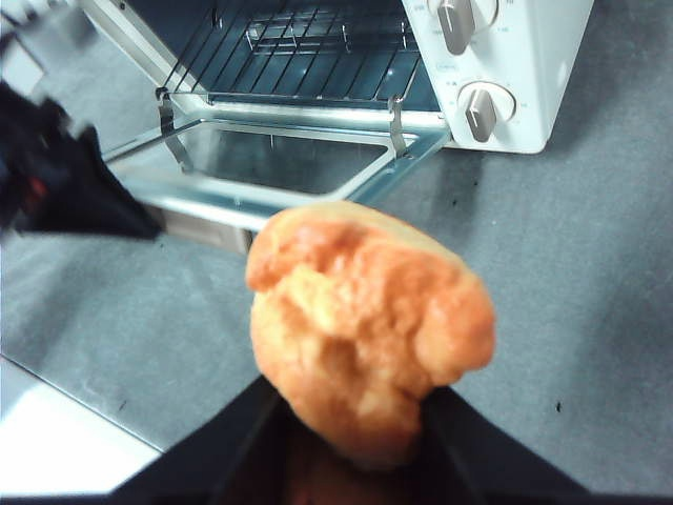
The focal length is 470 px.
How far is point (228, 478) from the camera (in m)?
0.07
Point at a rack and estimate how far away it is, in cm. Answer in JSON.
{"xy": [306, 57], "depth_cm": 49.5}
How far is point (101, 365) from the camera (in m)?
0.45
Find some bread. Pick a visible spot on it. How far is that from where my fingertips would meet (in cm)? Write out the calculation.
Where the fingertips would meet: at (348, 364), depth ≈ 12.3 cm
Bread: at (368, 326), depth ≈ 8.6 cm
Ahead = object depth − fingertip depth = 8.6 − 12.3 = -3.7 cm
Right of the fingertips ≈ 0.3 cm
Down from the fingertips ≈ -1.6 cm
Straight-line distance = √(ahead² + right² + down²) = √((-3.7)² + 0.3² + (-1.6)²) = 4.0 cm
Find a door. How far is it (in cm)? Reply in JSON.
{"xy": [263, 174], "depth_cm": 47.6}
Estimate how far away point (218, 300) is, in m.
0.43
